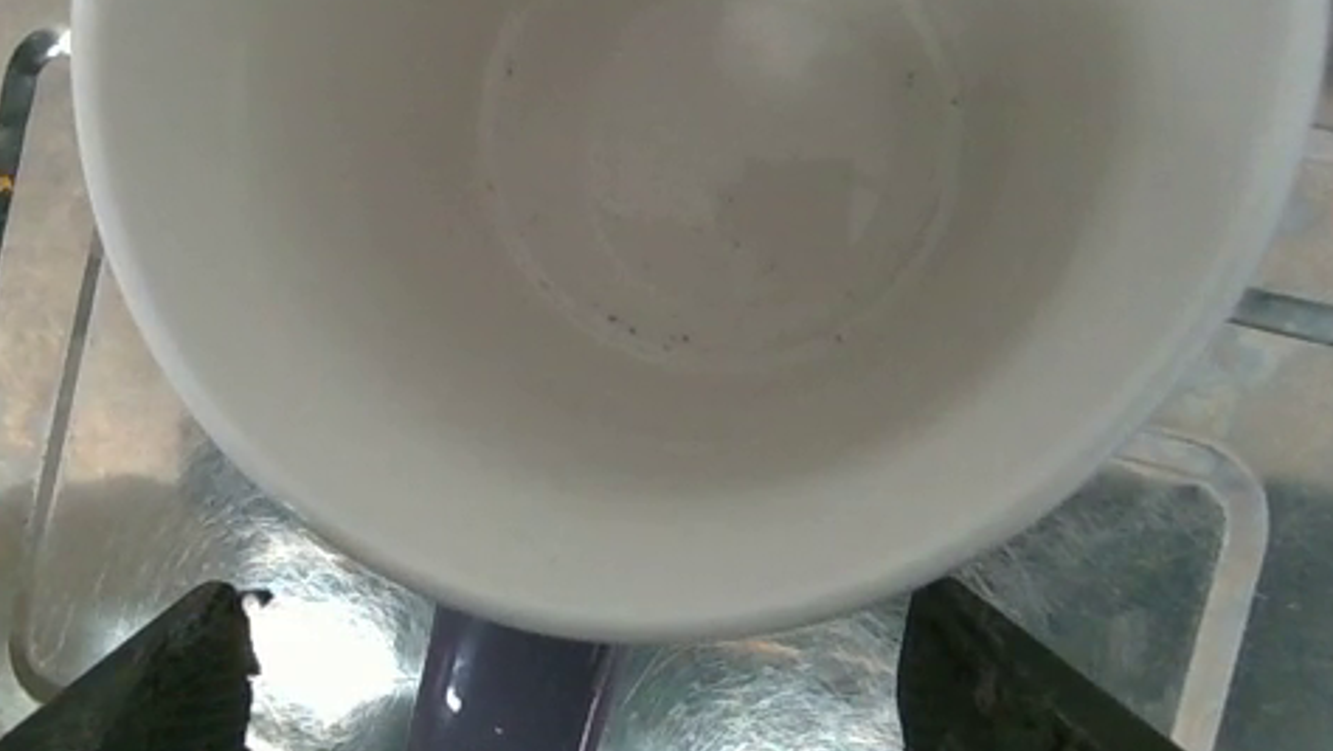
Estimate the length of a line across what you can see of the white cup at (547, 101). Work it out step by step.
Real size ≈ 8.3 cm
Opposite edges: (77, 101), (1311, 101)
Size in pixels = 1311 − 77 = 1234 px
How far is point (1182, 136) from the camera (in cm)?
7.5
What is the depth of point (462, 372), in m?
0.111
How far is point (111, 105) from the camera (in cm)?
8.3
